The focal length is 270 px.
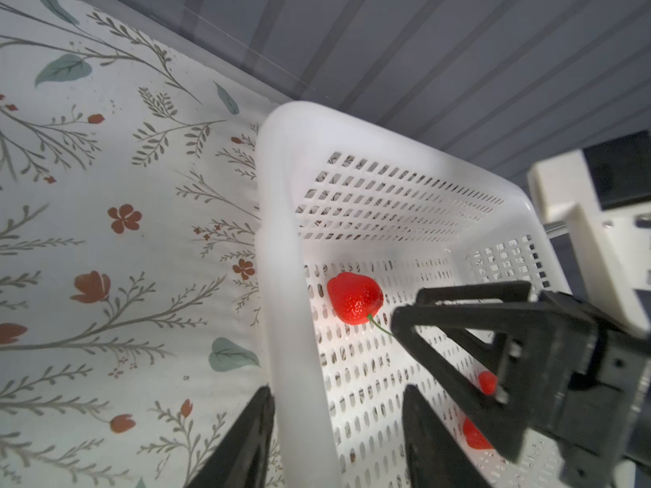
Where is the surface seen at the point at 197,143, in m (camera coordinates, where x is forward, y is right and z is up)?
(0.207, -0.094, 0.070)

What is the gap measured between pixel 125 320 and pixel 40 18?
181mm

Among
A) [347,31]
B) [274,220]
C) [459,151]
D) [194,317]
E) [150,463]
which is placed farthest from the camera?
[459,151]

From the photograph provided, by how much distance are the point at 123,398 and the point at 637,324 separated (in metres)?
0.238

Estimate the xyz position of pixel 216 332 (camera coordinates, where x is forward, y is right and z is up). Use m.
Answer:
(0.173, -0.067, -0.052)

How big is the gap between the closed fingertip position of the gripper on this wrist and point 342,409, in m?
0.124

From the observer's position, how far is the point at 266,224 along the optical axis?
0.110 meters

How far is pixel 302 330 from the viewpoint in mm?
100

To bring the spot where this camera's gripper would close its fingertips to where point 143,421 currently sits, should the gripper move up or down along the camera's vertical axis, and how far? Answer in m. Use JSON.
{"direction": "down", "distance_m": 0.033}

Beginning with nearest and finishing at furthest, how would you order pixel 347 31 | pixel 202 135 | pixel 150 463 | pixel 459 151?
pixel 150 463 < pixel 202 135 < pixel 347 31 < pixel 459 151

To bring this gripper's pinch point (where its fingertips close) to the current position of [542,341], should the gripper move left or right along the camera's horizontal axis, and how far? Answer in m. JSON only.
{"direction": "right", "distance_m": 0.086}

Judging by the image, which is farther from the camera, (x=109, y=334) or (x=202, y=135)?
(x=202, y=135)

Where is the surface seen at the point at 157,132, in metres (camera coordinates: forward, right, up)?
(0.192, -0.115, 0.072)

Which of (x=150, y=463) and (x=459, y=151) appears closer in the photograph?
(x=150, y=463)

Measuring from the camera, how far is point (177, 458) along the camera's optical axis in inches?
5.62

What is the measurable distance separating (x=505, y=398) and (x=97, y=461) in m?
0.185

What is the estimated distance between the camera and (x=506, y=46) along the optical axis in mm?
272

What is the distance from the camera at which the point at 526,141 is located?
396 millimetres

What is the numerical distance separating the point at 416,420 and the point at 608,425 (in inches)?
3.79

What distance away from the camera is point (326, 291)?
0.737 ft

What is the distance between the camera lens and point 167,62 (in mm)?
214

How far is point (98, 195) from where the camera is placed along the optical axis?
161mm

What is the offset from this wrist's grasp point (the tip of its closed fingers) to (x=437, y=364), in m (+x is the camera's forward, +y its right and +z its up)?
(0.045, 0.054, -0.008)

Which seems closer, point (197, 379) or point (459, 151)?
point (197, 379)

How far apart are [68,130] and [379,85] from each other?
0.274 meters

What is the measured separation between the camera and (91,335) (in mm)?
140

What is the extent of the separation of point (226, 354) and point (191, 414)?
33 mm
